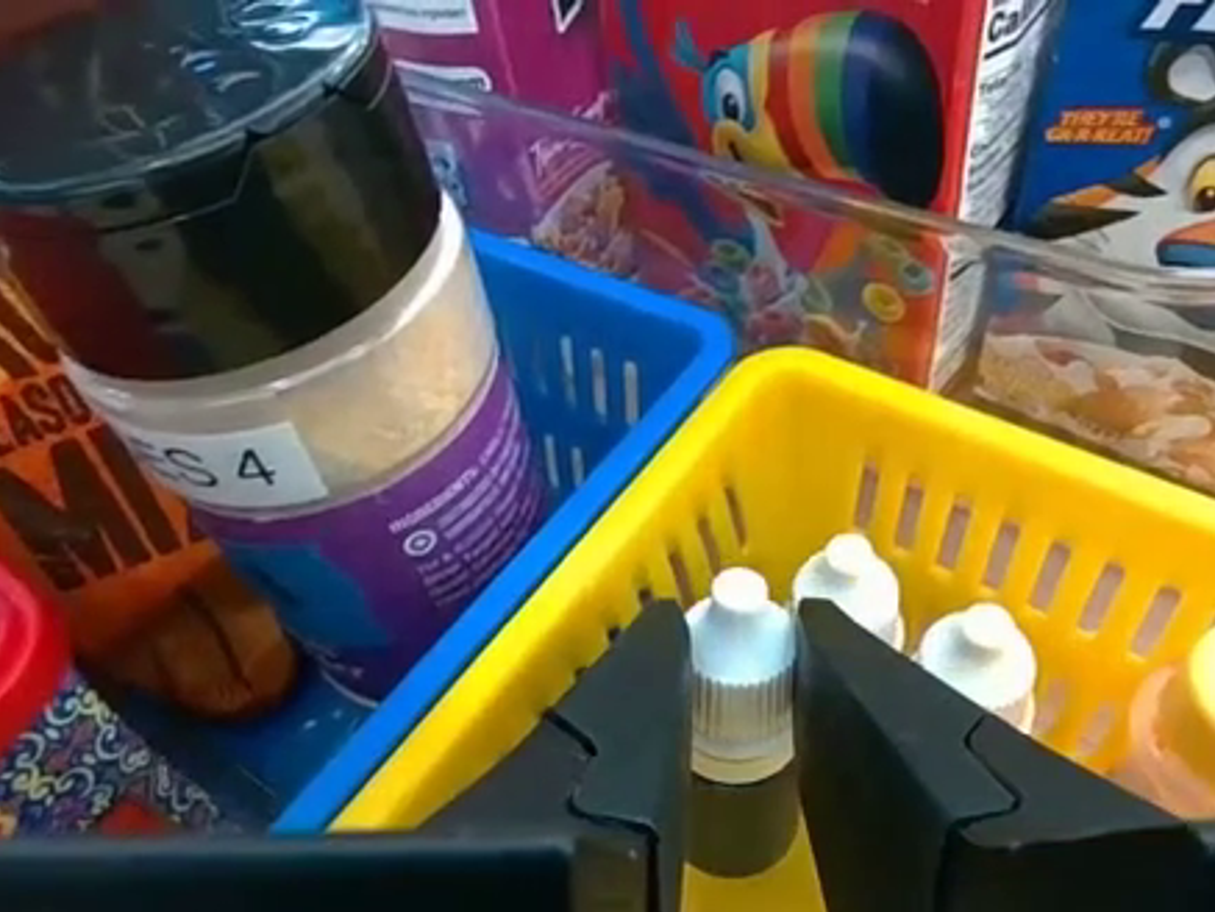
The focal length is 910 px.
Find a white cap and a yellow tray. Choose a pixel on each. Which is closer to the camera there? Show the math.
White cap: pixel (740, 627), depth ~ 9.9 cm
Yellow tray: pixel (821, 449), depth ~ 13.2 cm
Compare the depths: 9.9 < 13.2
Answer: white cap
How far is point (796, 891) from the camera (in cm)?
13.3
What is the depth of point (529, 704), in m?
0.107
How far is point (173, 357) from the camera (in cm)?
8.7
